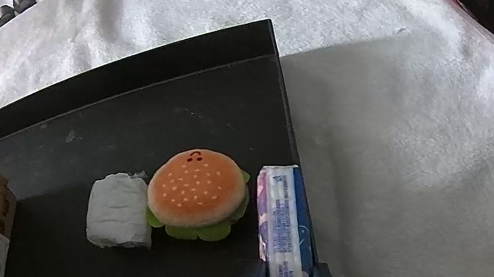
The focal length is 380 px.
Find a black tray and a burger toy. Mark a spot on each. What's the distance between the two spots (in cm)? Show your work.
Black tray: pixel (213, 91), depth ≈ 26.9 cm
Burger toy: pixel (196, 194), depth ≈ 19.5 cm
Difference across the image ≈ 7.3 cm
Depth difference = 26.9 − 19.5 = 7.4 cm
Total distance = √(difference across the image² + depth difference²) = √(7.3² + 7.4²) = 10.4 cm
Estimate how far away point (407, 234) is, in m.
0.187
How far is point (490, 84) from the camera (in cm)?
22.1
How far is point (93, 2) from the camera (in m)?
0.412
